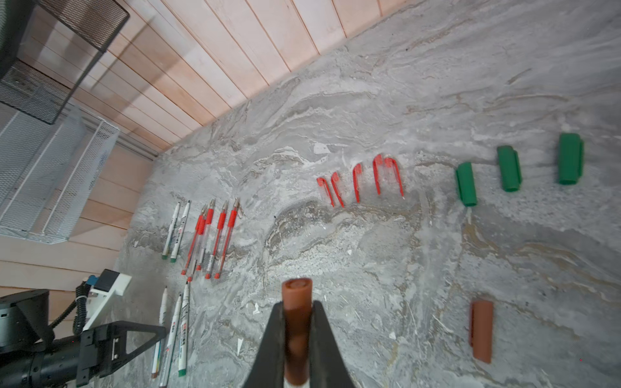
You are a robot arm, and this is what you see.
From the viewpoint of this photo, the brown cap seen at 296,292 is 0.080 m away.
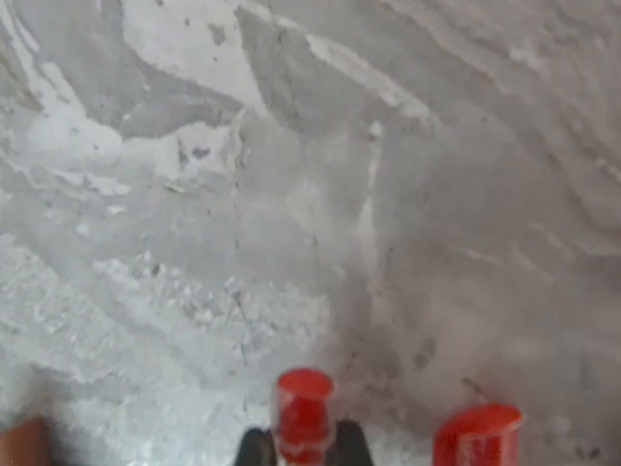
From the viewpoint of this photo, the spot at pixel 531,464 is 0.107 m away.
